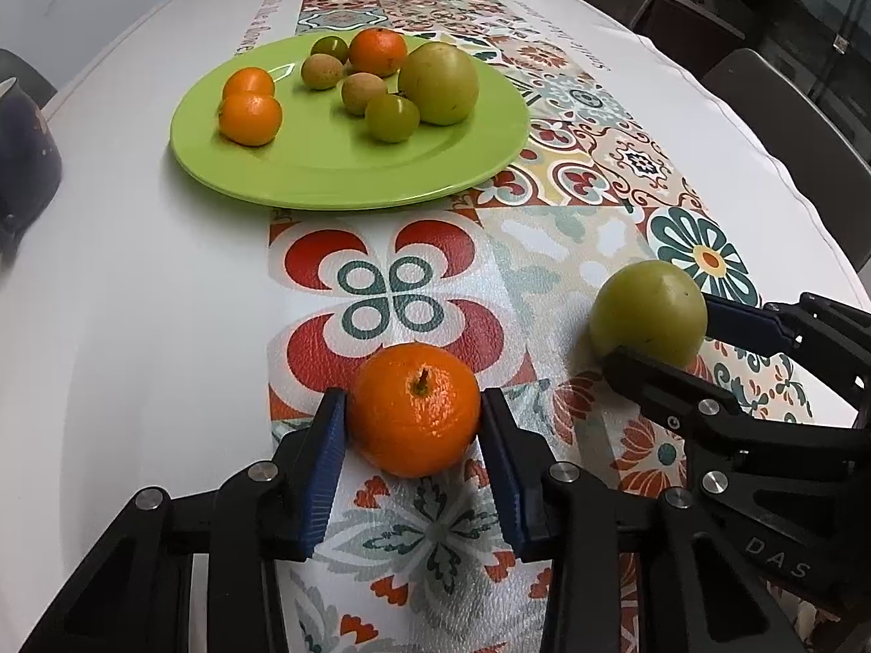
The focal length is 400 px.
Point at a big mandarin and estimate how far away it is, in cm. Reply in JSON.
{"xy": [411, 413], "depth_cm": 10.0}
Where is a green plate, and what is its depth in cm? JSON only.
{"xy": [322, 161], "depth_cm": 19.2}
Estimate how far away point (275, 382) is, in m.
0.133
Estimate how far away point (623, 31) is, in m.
0.507
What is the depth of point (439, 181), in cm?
17.0
